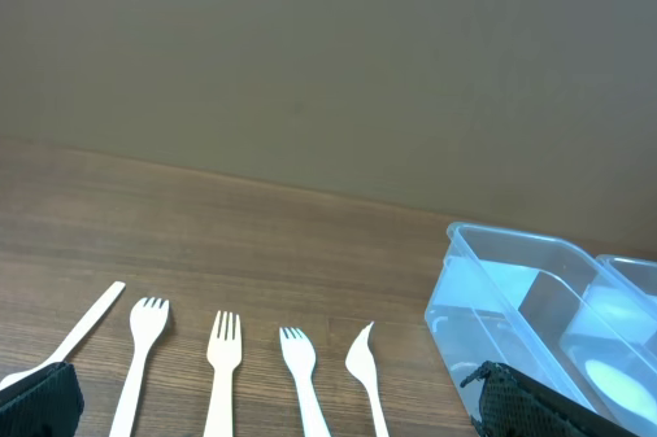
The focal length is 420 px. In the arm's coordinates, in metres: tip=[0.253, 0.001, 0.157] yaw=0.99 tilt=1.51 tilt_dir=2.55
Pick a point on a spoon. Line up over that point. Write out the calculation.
Spoon: pixel (617, 384)
Where the gripper would land: below the picture
Gap right in the picture: about 0.314 m
Gap up in the picture: about 0.175 m
Picture right, in the arm's axes = (cos(yaw), sin(yaw)) = (cos(0.99), sin(0.99)) = (0.549, 0.836)
Picture up, in the arm's axes = (-sin(yaw), cos(yaw)) = (-0.836, 0.549)
Move = gap right * picture right + gap up * picture up = 0.314 * (0.549, 0.836) + 0.175 * (-0.836, 0.549) = (0.026, 0.359) m
Goal = tip + move = (0.253, 0.001) + (0.026, 0.359) = (0.279, 0.360) m
Distance to move = sqrt(0.026^2 + 0.359^2) = 0.360 m
Lined up to begin with (within 0.02 m)? 0.360 >= 0.02, so no
